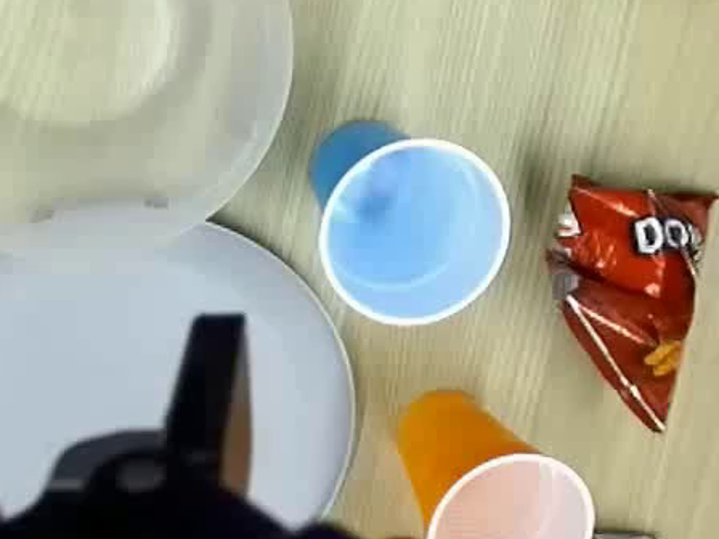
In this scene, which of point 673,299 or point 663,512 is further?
point 663,512

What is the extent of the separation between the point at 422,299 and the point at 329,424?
144 mm

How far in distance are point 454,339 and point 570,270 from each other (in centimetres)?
8.8

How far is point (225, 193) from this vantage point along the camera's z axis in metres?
0.599

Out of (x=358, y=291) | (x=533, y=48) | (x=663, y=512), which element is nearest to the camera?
(x=358, y=291)

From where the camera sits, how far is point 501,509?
0.668 m

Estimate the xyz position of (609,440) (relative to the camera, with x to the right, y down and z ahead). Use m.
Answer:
(0.161, 0.110, 0.765)

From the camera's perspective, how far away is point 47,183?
60.6 centimetres

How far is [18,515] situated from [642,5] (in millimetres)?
621

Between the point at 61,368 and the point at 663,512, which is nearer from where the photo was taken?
the point at 61,368

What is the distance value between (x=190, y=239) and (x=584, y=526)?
0.876 feet

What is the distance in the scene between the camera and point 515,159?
690mm

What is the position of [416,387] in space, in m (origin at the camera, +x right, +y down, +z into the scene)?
(0.034, 0.072, 0.720)

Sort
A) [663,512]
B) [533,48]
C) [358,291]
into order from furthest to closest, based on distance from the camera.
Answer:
[663,512], [533,48], [358,291]

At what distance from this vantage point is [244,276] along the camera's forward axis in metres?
0.666

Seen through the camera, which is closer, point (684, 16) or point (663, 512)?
point (684, 16)

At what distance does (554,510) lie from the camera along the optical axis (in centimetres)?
65.5

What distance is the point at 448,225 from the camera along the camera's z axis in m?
0.610

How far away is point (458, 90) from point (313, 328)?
0.526ft

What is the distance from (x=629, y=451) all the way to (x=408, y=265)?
0.822ft

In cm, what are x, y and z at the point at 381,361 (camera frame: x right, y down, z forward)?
(1.3, 5.5, 70.9)

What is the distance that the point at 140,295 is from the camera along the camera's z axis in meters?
0.656

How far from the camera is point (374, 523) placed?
0.743 meters
